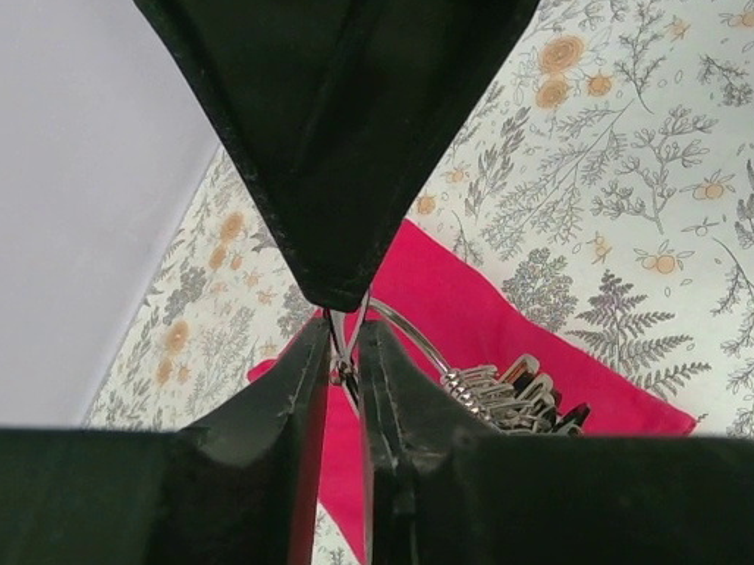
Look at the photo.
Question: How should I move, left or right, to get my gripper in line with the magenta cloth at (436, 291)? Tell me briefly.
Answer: My answer: right.

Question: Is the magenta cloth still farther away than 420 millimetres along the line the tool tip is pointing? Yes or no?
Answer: no

